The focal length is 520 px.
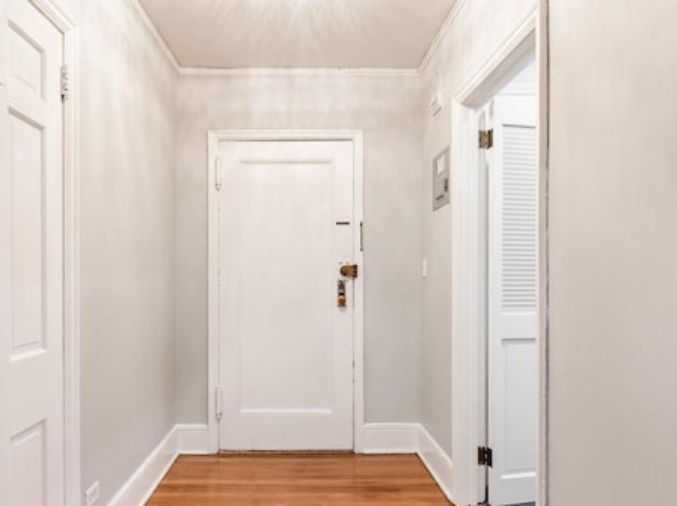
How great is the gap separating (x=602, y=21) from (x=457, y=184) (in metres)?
1.23

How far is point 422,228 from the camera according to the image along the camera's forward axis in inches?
133

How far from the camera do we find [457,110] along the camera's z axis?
266 centimetres

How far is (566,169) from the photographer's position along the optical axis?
5.32ft

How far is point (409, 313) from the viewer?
337 centimetres

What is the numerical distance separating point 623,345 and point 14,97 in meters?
1.76

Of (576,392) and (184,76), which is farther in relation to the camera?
(184,76)

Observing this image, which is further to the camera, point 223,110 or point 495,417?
point 223,110

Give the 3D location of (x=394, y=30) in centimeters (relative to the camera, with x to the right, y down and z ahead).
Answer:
(29, -120, 291)

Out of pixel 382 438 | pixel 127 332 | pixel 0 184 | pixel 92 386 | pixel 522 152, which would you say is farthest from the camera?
pixel 382 438

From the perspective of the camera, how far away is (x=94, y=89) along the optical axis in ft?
6.58

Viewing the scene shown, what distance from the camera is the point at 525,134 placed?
2.76 metres

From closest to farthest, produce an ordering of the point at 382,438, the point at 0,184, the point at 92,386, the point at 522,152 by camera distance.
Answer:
1. the point at 0,184
2. the point at 92,386
3. the point at 522,152
4. the point at 382,438

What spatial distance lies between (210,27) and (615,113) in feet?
7.09

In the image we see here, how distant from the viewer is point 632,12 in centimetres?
132

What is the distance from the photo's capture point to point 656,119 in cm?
123

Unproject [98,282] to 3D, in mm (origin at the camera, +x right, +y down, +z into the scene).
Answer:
(-946, 116, 1988)

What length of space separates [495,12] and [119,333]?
2046mm

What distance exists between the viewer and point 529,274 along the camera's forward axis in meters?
2.71

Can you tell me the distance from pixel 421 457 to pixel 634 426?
212 centimetres

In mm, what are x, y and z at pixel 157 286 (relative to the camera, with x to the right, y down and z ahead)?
(-1012, 191, 2838)

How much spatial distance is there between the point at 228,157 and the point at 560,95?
7.16 feet

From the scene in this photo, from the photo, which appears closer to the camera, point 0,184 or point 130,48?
point 0,184
